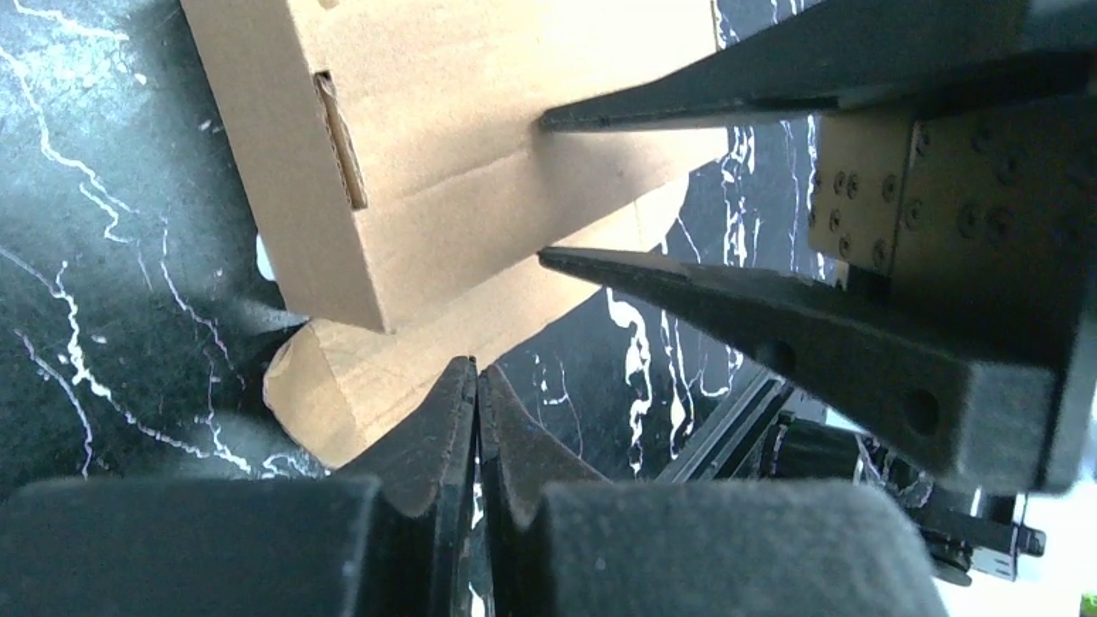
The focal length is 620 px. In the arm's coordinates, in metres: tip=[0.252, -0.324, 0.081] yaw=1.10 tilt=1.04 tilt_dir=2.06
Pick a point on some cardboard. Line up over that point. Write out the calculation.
Cardboard: pixel (389, 61)
Going straight down, the gripper lands at: (340, 344)
Gap right in the image ~ -0.017 m (measured in the arm's xy plane; from this camera angle, the point appears right of the landing spot)
Gap up in the image ~ 0.072 m
Image right, in the arm's axes = (cos(yaw), sin(yaw)) = (cos(1.10), sin(1.10)) = (0.454, 0.891)
Image up, in the arm's axes = (-sin(yaw), cos(yaw)) = (-0.891, 0.454)
Move = gap right * image right + gap up * image up = -0.017 * (0.454, 0.891) + 0.072 * (-0.891, 0.454) = (-0.072, 0.018) m
Target = tip + move = (0.252, -0.324) + (-0.072, 0.018) = (0.180, -0.306) m
Distance to move = sqrt((-0.072)**2 + 0.018**2) = 0.074 m
Lined up before the move (within 0.02 m)? 0.074 >= 0.02, so no
